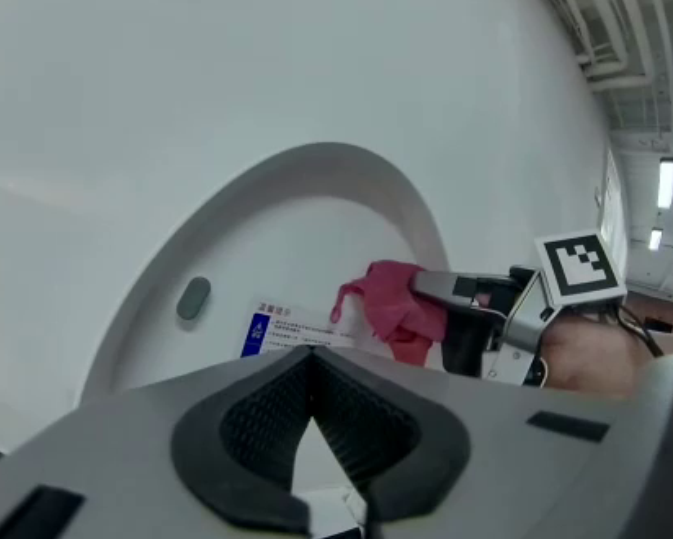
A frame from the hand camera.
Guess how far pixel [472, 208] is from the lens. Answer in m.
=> 0.568 m
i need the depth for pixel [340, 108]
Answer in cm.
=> 33.1 cm
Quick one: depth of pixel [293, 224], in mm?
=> 249 mm
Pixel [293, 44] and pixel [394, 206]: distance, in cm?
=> 28.2 cm
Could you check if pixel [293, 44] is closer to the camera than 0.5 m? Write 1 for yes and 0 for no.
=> 1
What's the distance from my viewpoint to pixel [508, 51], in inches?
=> 22.7 in
